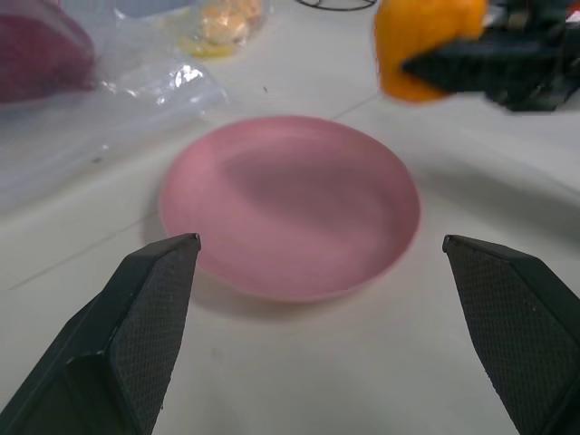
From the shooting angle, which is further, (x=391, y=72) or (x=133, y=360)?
(x=391, y=72)

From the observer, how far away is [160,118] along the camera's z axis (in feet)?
1.072

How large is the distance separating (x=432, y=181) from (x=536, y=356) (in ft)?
0.892

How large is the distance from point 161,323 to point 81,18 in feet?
1.409

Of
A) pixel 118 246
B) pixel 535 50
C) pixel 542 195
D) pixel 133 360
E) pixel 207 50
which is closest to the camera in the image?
pixel 133 360

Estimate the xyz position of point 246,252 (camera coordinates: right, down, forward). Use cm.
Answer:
(-3.1, 2.4, 25.5)

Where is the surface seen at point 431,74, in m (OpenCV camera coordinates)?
(0.073, -0.075, 0.185)

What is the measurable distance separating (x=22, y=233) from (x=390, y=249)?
273 mm

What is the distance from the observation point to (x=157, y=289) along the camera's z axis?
72 millimetres

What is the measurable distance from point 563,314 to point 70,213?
313 mm

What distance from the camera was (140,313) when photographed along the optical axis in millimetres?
65

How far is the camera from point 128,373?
0.060 m

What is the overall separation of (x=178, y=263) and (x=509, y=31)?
215 mm

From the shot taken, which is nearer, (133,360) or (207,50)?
(133,360)

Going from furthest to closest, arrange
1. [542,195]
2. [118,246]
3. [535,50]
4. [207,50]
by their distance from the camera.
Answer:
1. [207,50]
2. [542,195]
3. [118,246]
4. [535,50]

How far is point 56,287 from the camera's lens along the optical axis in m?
0.237

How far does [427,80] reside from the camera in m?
0.187

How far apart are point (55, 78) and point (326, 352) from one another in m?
0.329

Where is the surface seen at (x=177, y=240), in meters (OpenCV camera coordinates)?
(-0.028, 0.005, 0.088)

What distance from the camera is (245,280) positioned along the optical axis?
237 mm

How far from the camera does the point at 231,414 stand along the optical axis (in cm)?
18.3

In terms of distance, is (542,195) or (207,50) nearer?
(542,195)

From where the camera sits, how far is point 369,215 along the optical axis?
0.283 metres
